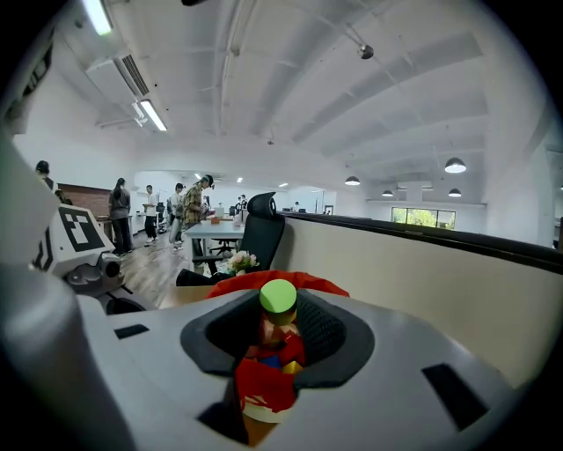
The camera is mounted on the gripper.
green block visible = Yes
